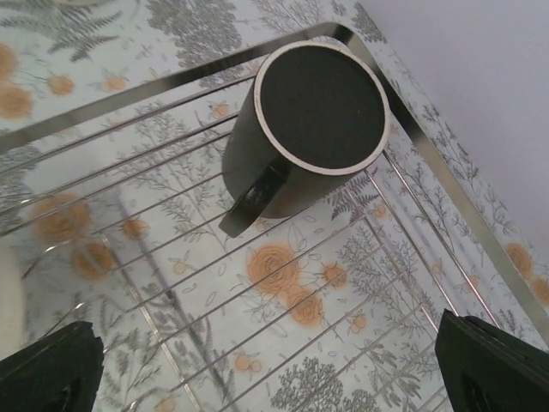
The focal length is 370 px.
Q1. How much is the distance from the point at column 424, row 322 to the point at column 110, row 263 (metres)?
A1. Straight line: 0.277 m.

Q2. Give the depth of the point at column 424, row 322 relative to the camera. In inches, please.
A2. 13.3 in from the camera.

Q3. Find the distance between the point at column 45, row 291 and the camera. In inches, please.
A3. Roughly 10.3 in.

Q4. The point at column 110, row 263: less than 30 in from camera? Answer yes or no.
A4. yes

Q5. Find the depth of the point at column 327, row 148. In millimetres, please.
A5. Depth: 200 mm.

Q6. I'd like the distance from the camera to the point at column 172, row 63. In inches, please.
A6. Somewhere near 13.5 in.

